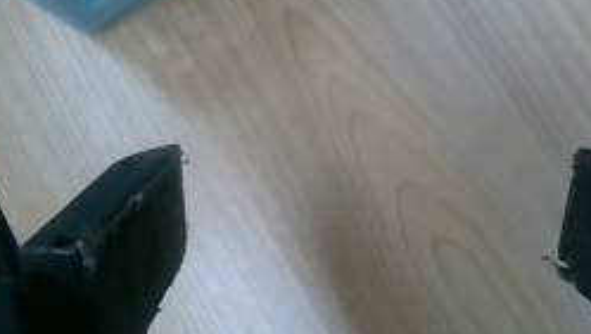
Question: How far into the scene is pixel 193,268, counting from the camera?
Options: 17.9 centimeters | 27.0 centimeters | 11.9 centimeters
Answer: 17.9 centimeters

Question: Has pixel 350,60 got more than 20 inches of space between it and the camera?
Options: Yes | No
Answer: No

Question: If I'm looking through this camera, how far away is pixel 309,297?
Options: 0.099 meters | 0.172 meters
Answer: 0.172 meters

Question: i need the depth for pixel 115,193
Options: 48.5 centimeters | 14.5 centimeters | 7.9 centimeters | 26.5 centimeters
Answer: 7.9 centimeters

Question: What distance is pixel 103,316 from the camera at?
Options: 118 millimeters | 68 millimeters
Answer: 68 millimeters

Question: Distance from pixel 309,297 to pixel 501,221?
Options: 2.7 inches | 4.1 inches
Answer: 2.7 inches

